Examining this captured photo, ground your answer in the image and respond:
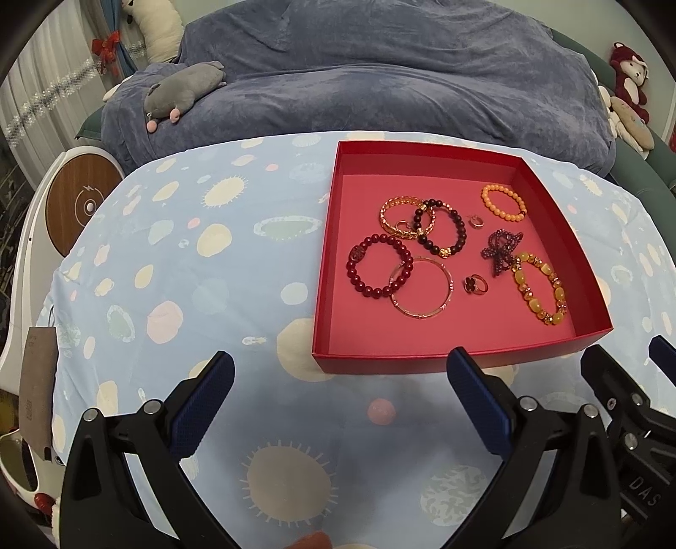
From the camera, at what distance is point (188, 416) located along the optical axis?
6.5cm

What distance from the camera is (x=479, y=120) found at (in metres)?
0.644

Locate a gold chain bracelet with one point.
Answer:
(407, 218)

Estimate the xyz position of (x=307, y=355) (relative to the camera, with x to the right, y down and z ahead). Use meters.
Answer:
(-0.023, 0.061, 0.189)

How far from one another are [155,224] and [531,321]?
1.517 feet

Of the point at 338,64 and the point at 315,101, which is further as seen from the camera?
the point at 338,64

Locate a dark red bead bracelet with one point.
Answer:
(379, 266)

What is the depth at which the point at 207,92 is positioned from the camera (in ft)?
2.672

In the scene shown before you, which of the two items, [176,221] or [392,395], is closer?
[392,395]

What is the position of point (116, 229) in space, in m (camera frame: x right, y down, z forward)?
(-0.370, -0.075, 0.312)

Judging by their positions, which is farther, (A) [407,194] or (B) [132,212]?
(B) [132,212]

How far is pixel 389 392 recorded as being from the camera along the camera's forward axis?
0.551 ft

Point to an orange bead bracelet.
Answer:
[504,202]

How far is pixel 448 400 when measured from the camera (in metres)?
0.159

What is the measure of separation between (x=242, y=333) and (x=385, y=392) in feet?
0.403

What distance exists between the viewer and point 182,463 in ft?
0.449

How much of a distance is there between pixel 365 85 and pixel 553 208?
732 millimetres

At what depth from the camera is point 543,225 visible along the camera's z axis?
223mm

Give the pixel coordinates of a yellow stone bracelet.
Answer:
(540, 294)

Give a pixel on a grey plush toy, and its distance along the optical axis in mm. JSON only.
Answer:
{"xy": [182, 93], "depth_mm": 694}

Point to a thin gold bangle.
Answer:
(421, 294)

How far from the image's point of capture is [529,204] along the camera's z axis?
0.249 m

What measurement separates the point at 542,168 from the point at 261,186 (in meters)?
0.457
